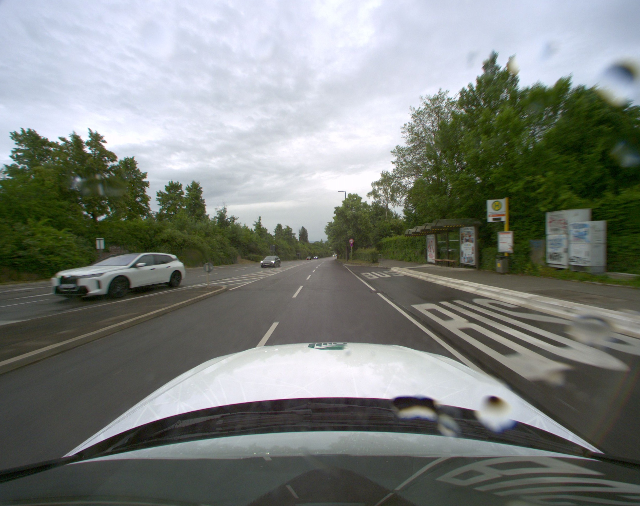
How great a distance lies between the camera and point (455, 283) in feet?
30.4

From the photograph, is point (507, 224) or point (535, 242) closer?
point (535, 242)

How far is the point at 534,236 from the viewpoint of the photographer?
9.66 m

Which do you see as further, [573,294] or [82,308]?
[82,308]

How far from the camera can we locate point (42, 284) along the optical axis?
45.2ft

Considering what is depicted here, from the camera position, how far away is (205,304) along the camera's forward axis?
724 cm

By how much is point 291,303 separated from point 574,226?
962 cm

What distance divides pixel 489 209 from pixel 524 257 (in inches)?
91.0

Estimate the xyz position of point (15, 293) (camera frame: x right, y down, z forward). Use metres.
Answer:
(-13.39, 1.77, 10.38)

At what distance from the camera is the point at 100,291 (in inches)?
324

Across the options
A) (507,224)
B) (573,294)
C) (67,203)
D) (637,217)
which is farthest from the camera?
(67,203)

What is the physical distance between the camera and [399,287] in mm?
9916

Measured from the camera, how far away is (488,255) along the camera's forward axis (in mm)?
11959

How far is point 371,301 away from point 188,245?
95.3 ft

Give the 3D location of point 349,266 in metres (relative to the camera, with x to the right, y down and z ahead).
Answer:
(3.00, 1.74, 28.63)

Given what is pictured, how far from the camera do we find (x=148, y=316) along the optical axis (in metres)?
5.71

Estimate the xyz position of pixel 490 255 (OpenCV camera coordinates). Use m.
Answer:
(8.19, 0.20, 11.80)

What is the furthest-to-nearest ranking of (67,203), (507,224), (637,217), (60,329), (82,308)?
1. (67,203)
2. (507,224)
3. (637,217)
4. (82,308)
5. (60,329)

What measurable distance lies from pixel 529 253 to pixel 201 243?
3400cm

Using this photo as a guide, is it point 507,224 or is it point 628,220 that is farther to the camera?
point 507,224

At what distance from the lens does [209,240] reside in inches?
1371

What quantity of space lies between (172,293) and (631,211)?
14.9 metres

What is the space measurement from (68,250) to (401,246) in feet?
91.1
